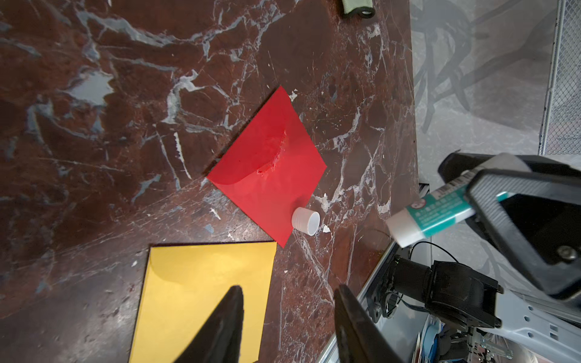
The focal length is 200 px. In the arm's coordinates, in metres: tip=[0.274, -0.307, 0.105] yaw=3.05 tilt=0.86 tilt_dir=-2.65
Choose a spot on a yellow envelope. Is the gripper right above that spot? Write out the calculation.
Yellow envelope: at (190, 275)
Going straight down, the gripper lands at: (208, 245)
Gap right in the image ≈ -0.014 m
Gap up in the image ≈ -0.018 m
Image right, in the arm's axes = (cos(yaw), sin(yaw)) = (cos(3.05), sin(3.05)) = (-0.996, 0.091)
Image up, in the arm's axes = (-sin(yaw), cos(yaw)) = (-0.091, -0.996)
Move = gap right × image right + gap up × image up = -0.014 × (-0.996, 0.091) + (-0.018) × (-0.091, -0.996) = (0.016, 0.017) m
Goal = tip + move = (0.274, -0.307) + (0.016, 0.017) = (0.290, -0.290) m
Length of the move = √(0.016² + 0.017²) = 0.023 m
Lined up (within 0.02 m)? 0.023 ≥ 0.02, so no
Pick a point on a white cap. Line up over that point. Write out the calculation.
White cap: at (305, 221)
Going straight down, the gripper lands at: (208, 245)
Gap right in the image ≈ 0.094 m
Gap up in the image ≈ 0.006 m
Image right, in the arm's axes = (cos(yaw), sin(yaw)) = (cos(3.05), sin(3.05)) = (-0.996, 0.091)
Image up, in the arm's axes = (-sin(yaw), cos(yaw)) = (-0.091, -0.996)
Move = gap right × image right + gap up × image up = 0.094 × (-0.996, 0.091) + 0.006 × (-0.091, -0.996) = (-0.094, 0.003) m
Goal = tip + move = (0.274, -0.307) + (-0.094, 0.003) = (0.180, -0.304) m
Length of the move = √((-0.094)² + 0.003²) = 0.094 m
Lined up already (within 0.02 m)? 0.094 ≥ 0.02, so no
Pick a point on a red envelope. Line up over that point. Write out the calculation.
Red envelope: at (267, 173)
Going straight down, the gripper lands at: (208, 245)
Gap right in the image ≈ 0.054 m
Gap up in the image ≈ 0.053 m
Image right, in the arm's axes = (cos(yaw), sin(yaw)) = (cos(3.05), sin(3.05)) = (-0.996, 0.091)
Image up, in the arm's axes = (-sin(yaw), cos(yaw)) = (-0.091, -0.996)
Move = gap right × image right + gap up × image up = 0.054 × (-0.996, 0.091) + 0.053 × (-0.091, -0.996) = (-0.059, -0.048) m
Goal = tip + move = (0.274, -0.307) + (-0.059, -0.048) = (0.215, -0.355) m
Length of the move = √((-0.059)² + (-0.048)²) = 0.076 m
Lined up already (within 0.02 m)? 0.076 ≥ 0.02, so no
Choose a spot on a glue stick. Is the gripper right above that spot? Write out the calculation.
Glue stick: at (442, 208)
Going straight down, the gripper lands at: (208, 245)
Gap right in the image ≈ 0.096 m
Gap up in the image ≈ 0.031 m
Image right, in the arm's axes = (cos(yaw), sin(yaw)) = (cos(3.05), sin(3.05)) = (-0.996, 0.091)
Image up, in the arm's axes = (-sin(yaw), cos(yaw)) = (-0.091, -0.996)
Move = gap right × image right + gap up × image up = 0.096 × (-0.996, 0.091) + 0.031 × (-0.091, -0.996) = (-0.098, -0.022) m
Goal = tip + move = (0.274, -0.307) + (-0.098, -0.022) = (0.176, -0.329) m
Length of the move = √((-0.098)² + (-0.022)²) = 0.100 m
Lined up (within 0.02 m)? 0.100 ≥ 0.02, so no
